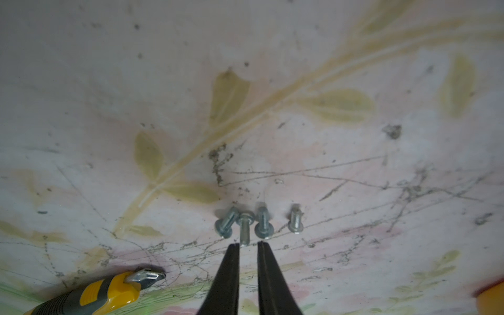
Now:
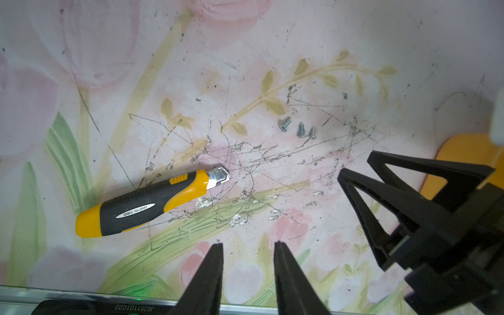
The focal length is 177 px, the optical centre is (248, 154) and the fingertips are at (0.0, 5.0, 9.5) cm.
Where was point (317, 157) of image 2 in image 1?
[314, 239]
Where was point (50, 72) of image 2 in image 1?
out of view
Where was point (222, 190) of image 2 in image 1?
[166, 280]
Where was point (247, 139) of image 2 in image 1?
[166, 239]
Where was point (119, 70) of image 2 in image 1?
out of view
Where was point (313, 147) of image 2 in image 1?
[303, 230]
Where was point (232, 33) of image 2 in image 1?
out of view
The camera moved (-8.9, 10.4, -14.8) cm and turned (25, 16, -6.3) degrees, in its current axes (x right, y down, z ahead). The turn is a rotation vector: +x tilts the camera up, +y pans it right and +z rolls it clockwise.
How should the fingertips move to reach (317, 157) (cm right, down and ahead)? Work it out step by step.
Same point in image 1: (314, 239)
Lens distortion: small
Without the rotation = (314, 239) rotated by (-25, -16, 6.3) degrees = (259, 365)
Shift in y = 365 - 157 = 208 px
Pixels from centre = 365 - 154 = 211 px
Depth = (focal length × move down - pixels from centre × move ahead) / shift = (177 × 10.4 - 211 × (-14.8)) / 208 = (1840.8 - (-3122.8)) / 208 = 4963.6 / 208 = 23.9 cm
Right of the camera = (x - centre x) × depth / focal length = (317 - 248) × 23.9 / 177 = 9.3 cm
Down from the camera = (y - centre y) × depth / focal length = (157 - 154) × 23.9 / 177 = 0.4 cm
Offset = (right, down, depth) - fingertips = (9.3, 0.4, 23.9) - (0.0, 5.0, 9.5) = (9.3, -4.6, 14.4) cm
Between the fingers? no
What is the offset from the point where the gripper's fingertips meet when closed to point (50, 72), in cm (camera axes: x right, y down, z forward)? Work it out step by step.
Same point in image 1: out of view, so can't triangulate
Depth by eye ≈ 16.0 cm
Right of the camera ≈ -18.0 cm
Down from the camera ≈ -6.9 cm
Offset = (right, down, depth) - fingertips = (-18.0, -6.9, 16.0) - (0.0, 5.0, 9.5) = (-18.0, -11.9, 6.5) cm
Between the fingers? no
